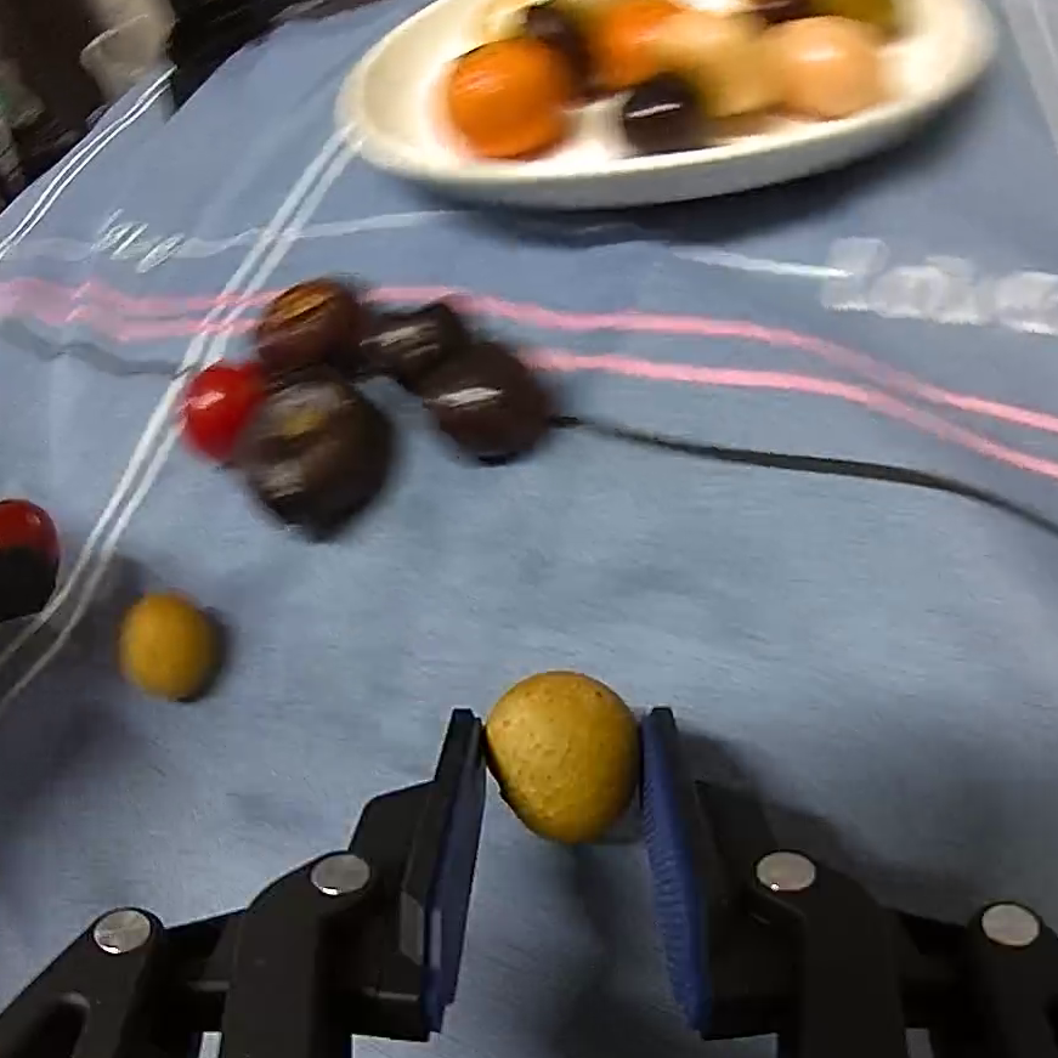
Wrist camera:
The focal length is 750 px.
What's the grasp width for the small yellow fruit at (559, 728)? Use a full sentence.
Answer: To grasp the small yellow fruit at (559, 728), the gripper must open about 2.7 centimeters.
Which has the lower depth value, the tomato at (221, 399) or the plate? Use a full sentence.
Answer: Of the two, the tomato at (221, 399) and the plate, the one nearest the camera is the tomato.
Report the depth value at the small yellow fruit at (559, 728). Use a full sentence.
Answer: In this image, the depth of the small yellow fruit at (559, 728) is roughly 11.2 centimeters.
